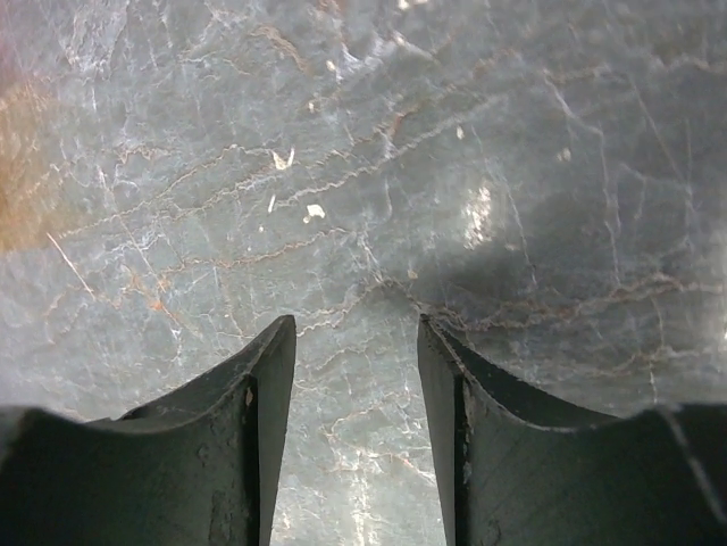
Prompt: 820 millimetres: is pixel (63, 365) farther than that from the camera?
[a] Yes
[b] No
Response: b

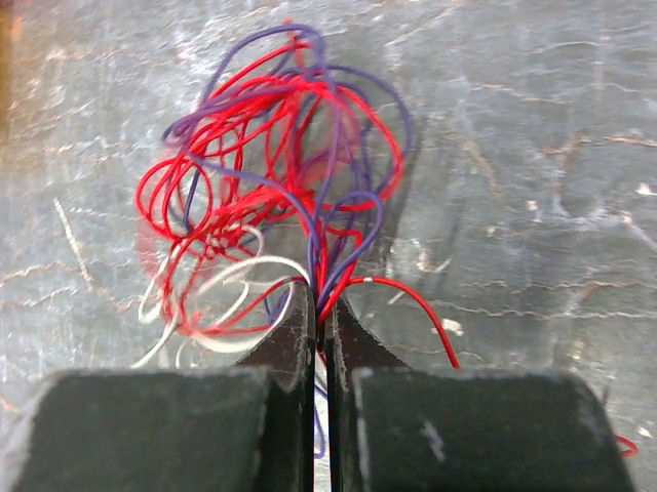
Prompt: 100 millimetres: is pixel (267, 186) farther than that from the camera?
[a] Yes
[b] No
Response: a

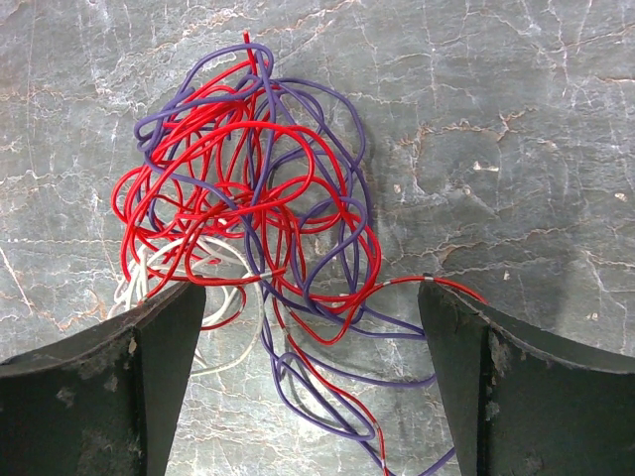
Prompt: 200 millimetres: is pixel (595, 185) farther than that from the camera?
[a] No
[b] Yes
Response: a

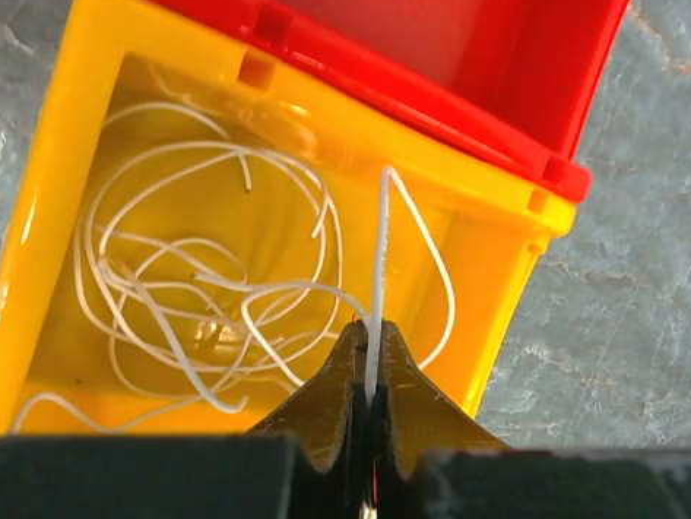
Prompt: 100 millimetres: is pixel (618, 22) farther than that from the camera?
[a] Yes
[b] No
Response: a

